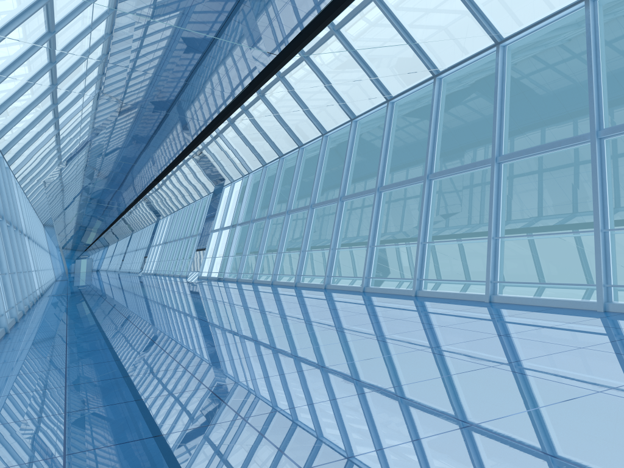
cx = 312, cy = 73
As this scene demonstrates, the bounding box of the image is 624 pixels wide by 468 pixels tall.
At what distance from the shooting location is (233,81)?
27.2 ft

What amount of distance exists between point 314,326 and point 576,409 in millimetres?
4434

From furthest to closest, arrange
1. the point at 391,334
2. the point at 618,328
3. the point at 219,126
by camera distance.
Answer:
the point at 219,126, the point at 391,334, the point at 618,328

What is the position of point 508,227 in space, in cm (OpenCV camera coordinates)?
(1755, 1378, 4607)

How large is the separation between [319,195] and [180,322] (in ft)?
95.3

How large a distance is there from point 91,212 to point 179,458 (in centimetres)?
2986

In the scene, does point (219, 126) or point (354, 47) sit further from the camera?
point (219, 126)

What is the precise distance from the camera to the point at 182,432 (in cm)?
304

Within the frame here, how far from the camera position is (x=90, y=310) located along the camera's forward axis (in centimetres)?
1189

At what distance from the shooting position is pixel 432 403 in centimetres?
324

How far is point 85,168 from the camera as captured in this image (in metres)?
16.8

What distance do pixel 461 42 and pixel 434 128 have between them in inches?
108

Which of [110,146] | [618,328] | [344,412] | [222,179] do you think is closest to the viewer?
[344,412]

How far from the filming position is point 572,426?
106 inches

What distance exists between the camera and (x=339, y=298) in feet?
34.1

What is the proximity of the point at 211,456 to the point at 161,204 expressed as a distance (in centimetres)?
2768

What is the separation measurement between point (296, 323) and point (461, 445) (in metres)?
5.12

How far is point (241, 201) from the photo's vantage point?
41.2 meters

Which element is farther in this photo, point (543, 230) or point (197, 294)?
point (543, 230)

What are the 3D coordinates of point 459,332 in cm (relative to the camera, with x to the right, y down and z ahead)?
(161, 283, 563)

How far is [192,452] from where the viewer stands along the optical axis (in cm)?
272

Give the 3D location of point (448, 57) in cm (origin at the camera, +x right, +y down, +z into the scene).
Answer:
(265, -30, 1003)
